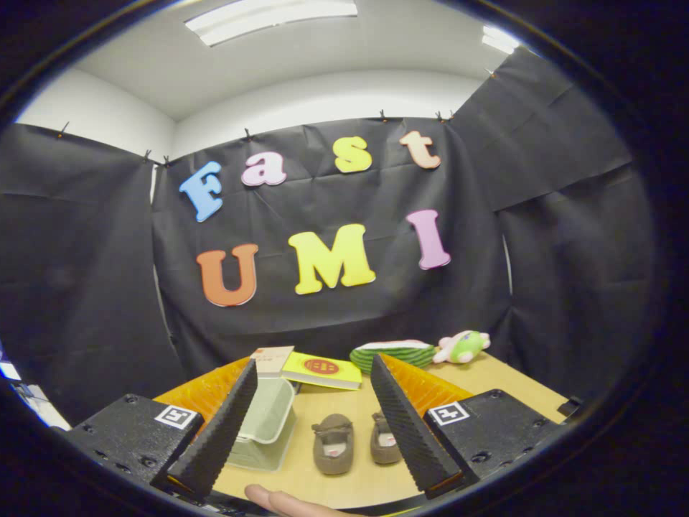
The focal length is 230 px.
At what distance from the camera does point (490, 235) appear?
Around 109.2 cm.
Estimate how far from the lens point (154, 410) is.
Around 5.0 cm.
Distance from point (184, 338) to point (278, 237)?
Around 79.7 cm.
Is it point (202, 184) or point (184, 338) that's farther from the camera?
Point (202, 184).
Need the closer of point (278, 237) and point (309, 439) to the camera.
Point (309, 439).
